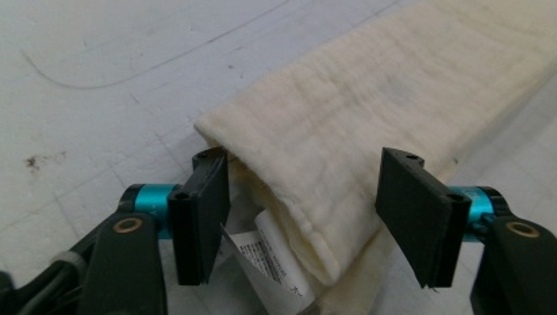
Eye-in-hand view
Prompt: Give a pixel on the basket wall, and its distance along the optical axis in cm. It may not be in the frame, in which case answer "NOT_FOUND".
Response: NOT_FOUND

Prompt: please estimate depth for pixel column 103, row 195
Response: ~10.2 centimetres.

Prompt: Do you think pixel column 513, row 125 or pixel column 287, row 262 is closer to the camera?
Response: Pixel column 287, row 262.

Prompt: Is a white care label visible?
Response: Yes.

